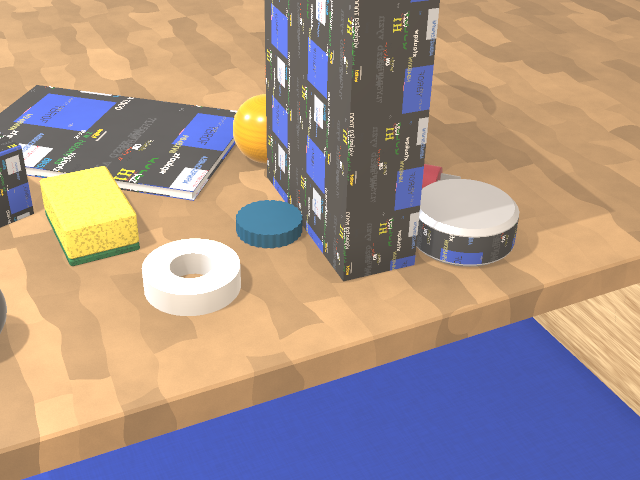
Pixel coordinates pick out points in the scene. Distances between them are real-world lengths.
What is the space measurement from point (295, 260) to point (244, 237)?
0.048 metres

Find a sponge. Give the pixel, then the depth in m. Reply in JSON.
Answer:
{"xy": [89, 215], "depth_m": 0.674}

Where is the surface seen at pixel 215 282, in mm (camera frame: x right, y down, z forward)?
(-75, 30, 632)

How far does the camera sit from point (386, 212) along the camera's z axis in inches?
25.51

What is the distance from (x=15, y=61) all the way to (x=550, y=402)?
42.73 inches

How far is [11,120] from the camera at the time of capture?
86.3 cm

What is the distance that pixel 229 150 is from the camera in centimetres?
83.9

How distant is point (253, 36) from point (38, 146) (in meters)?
0.366

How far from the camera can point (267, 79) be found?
741 millimetres

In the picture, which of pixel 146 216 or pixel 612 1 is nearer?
pixel 146 216

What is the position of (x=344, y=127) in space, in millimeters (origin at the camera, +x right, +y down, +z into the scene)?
(17, -77, 604)

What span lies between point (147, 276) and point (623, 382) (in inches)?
46.80

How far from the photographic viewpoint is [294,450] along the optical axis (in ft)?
4.882

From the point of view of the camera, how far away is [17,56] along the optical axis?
3.359 ft

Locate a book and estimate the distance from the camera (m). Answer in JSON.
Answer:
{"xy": [120, 138], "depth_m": 0.836}

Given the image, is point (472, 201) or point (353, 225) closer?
point (353, 225)

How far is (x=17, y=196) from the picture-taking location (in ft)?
2.362

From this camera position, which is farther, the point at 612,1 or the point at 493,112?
the point at 612,1

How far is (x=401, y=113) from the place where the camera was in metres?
0.607
